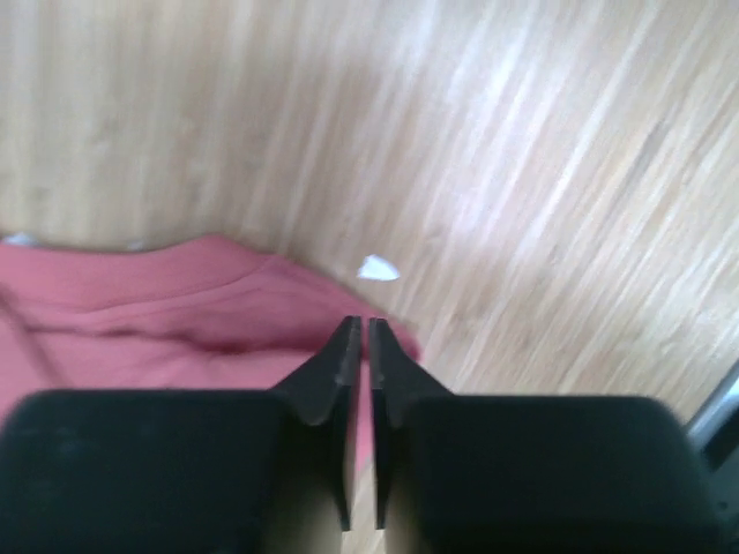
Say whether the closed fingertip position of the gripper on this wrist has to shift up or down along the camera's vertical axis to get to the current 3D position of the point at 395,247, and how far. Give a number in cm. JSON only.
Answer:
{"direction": "up", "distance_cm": 2.8}

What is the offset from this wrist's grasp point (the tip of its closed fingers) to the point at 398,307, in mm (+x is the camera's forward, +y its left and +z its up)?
(24, -13, 6)

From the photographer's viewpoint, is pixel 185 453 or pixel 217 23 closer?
pixel 185 453

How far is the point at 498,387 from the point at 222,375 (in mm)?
112

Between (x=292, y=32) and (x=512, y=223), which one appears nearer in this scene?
(x=292, y=32)

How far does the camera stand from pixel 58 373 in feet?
0.58

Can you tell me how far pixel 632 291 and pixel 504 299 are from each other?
0.05 meters

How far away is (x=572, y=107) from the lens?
0.15m

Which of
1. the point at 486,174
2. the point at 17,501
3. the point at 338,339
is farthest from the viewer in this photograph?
the point at 486,174

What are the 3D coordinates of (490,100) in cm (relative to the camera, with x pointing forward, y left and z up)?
(14.5, -3.8, 5.7)

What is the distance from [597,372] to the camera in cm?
18.5

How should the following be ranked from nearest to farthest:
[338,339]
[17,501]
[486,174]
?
[17,501] < [338,339] < [486,174]

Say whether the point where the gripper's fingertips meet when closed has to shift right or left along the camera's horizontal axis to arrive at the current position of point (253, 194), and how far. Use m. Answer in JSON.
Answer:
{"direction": "left", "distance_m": 0.038}

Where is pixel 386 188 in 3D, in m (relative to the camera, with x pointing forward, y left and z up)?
(0.156, -0.005, 0.030)

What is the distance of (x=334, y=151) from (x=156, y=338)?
0.328 ft

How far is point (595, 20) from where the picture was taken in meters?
0.14

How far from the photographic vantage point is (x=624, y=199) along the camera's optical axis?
0.516ft

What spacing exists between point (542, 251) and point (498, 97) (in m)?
0.06

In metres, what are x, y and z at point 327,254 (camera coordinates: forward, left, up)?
(0.165, 0.016, 0.008)

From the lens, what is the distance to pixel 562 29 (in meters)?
0.14

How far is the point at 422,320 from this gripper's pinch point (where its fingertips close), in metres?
0.04

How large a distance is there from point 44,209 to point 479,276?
15.8 cm

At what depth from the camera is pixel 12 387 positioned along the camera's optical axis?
0.18 metres

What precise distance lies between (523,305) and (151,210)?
0.14 metres

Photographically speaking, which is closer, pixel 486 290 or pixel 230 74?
pixel 230 74

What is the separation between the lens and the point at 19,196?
15.7cm

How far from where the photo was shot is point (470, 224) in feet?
0.53
